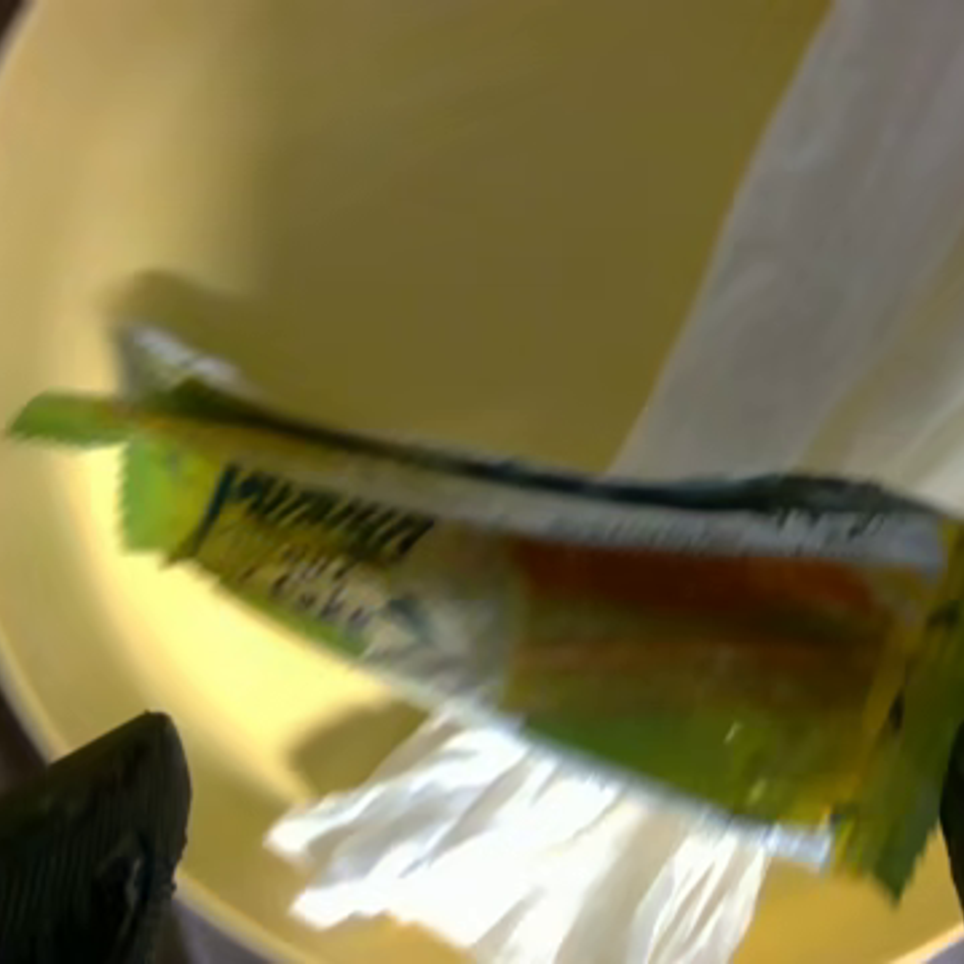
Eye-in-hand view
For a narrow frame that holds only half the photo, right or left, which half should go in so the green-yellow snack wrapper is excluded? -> left
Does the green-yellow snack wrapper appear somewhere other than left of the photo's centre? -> yes
